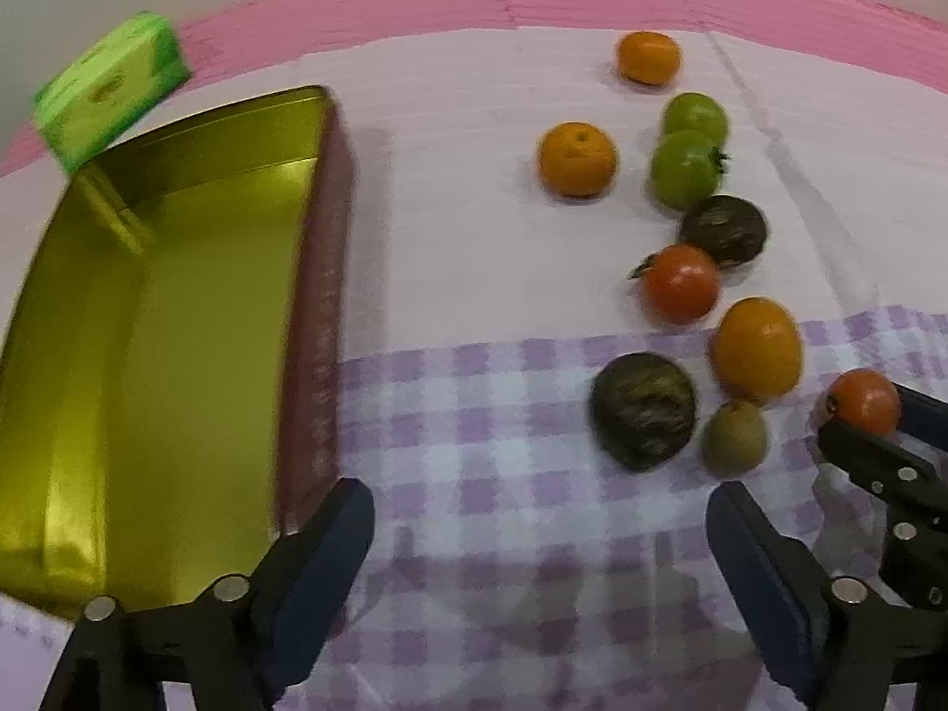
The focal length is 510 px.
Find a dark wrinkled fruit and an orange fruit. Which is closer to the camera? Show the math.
Dark wrinkled fruit: at (643, 398), depth ~ 16.1 cm
Orange fruit: at (579, 157), depth ~ 21.0 cm
Compare the depths: 16.1 < 21.0
Closer to the camera: dark wrinkled fruit
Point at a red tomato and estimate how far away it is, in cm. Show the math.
Position in the image: (680, 279)
Endpoints: (663, 249), (697, 318)
Span in pixels = sqrt((697 - 663)**2 + (318 - 249)**2) = 77 px
Actual span ~ 3.0 cm
Distance from the camera = focal length * actual span / span in pixels = 510 * 3.0 / 77 = 19.9 cm
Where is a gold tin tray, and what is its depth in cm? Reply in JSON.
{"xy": [160, 427], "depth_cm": 17.2}
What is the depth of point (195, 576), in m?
0.148
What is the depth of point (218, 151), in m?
0.211
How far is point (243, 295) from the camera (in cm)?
20.1
